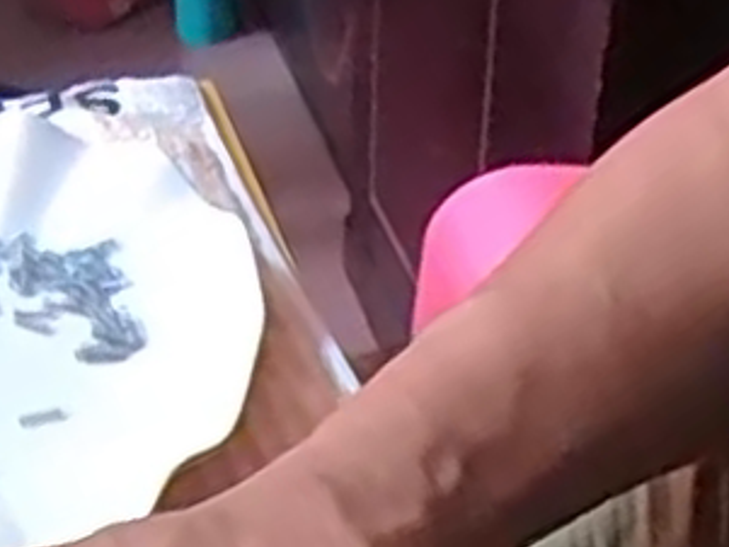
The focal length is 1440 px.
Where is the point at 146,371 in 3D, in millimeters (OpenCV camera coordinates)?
(-61, 27, 397)

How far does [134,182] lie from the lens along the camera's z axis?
1.459 feet

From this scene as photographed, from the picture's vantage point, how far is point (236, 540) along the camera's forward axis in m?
0.261

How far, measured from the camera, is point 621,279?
14.03 inches

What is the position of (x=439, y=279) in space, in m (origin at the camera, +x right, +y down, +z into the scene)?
(0.025, 0.002, 0.498)

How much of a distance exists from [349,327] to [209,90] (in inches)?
25.90

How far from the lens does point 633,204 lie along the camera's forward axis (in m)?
0.373

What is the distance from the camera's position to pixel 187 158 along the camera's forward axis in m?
0.469

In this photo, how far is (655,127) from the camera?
0.412 meters

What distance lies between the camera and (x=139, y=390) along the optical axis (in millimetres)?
392

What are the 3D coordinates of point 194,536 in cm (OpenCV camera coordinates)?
(-3.1, 4.8, 26.1)

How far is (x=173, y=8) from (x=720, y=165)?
121.3cm

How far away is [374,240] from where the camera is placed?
107.7 cm

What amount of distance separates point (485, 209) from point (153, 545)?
0.826 feet

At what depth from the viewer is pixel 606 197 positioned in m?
0.381

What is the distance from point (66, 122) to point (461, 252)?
142mm
